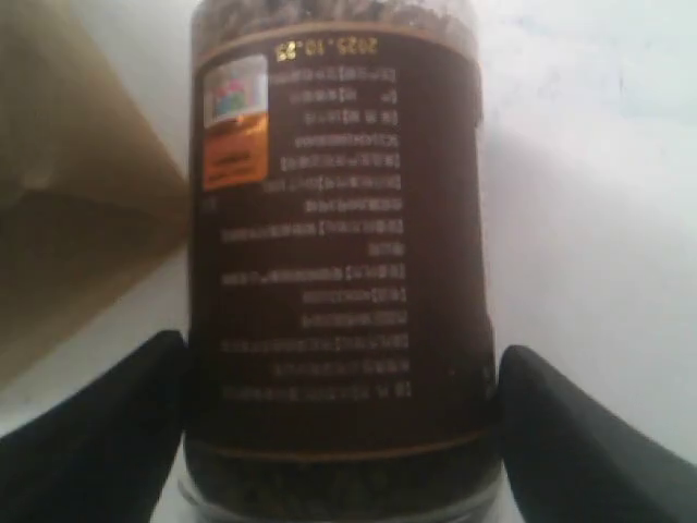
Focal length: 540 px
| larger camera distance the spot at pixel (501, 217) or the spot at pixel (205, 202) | the spot at pixel (501, 217) |
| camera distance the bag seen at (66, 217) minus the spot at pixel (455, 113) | 1 inch |
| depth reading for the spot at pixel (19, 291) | 5 inches |
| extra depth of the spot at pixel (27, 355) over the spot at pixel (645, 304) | 1 inch |
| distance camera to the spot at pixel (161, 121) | 7 inches |
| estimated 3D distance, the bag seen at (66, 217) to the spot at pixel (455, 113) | 4 inches |
